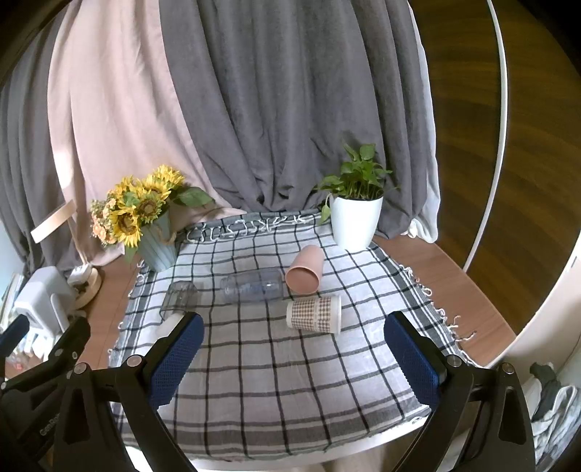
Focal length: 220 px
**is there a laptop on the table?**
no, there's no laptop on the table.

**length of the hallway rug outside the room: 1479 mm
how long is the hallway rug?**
1479 mm

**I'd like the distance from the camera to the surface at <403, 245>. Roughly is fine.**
Roughly 59 centimetres.

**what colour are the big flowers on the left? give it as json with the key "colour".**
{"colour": "yellow"}

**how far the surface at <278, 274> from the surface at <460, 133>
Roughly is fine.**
Roughly 58 centimetres.

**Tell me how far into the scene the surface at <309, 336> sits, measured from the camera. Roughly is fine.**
Roughly 38 centimetres.

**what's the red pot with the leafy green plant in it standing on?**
the pot with the leafy green plant is actually white, and it's standing on the table at the edge of the cloth.

